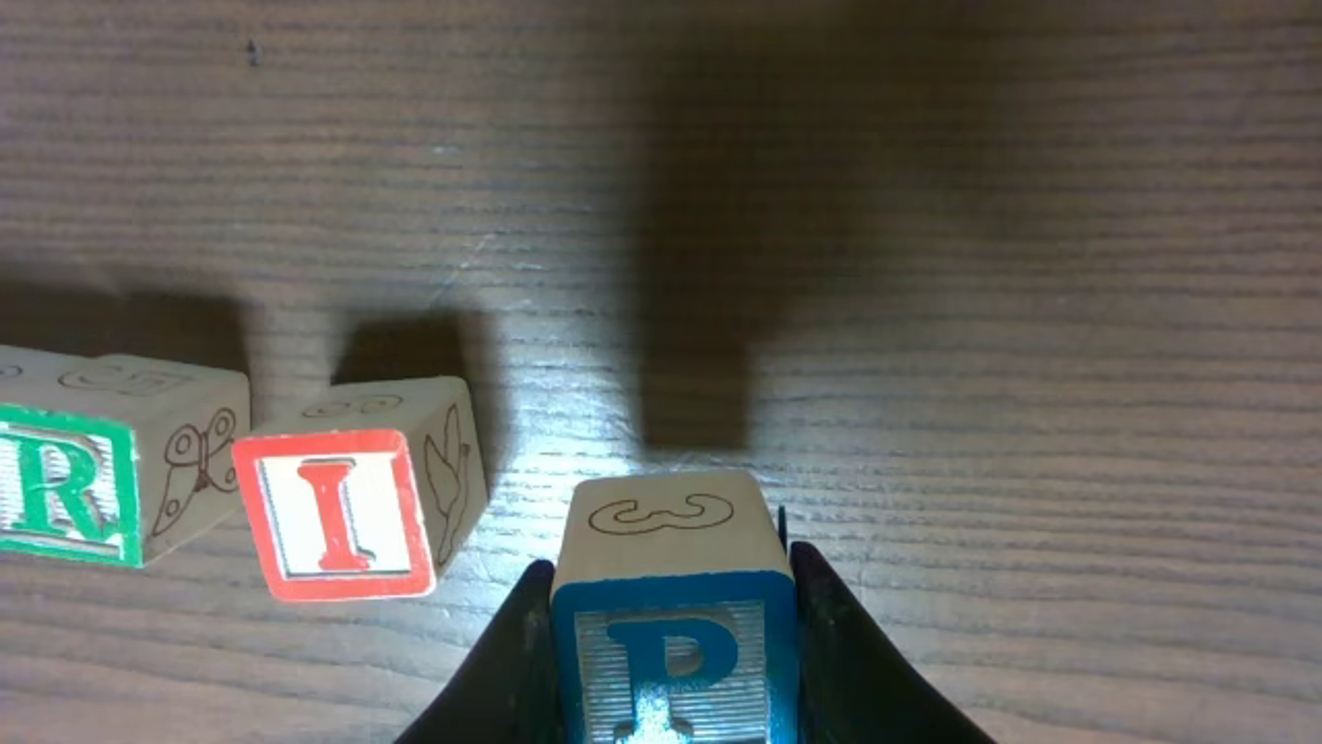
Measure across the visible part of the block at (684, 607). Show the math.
Real size ≈ 2.8 cm
Endpoints: (552, 607), (794, 607)
Size in the image = 794 - 552 = 242 px
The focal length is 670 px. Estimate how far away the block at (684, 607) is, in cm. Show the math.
Distance from the camera = focal length * real size / size in the image = 670 * 2.8 / 242 = 7.8 cm
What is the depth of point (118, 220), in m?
0.13
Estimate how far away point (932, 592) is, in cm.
14.1
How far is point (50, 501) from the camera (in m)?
0.11
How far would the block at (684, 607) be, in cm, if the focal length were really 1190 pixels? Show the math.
Distance from the camera = focal length * real size / size in the image = 1190 * 2.8 / 242 = 13.8 cm
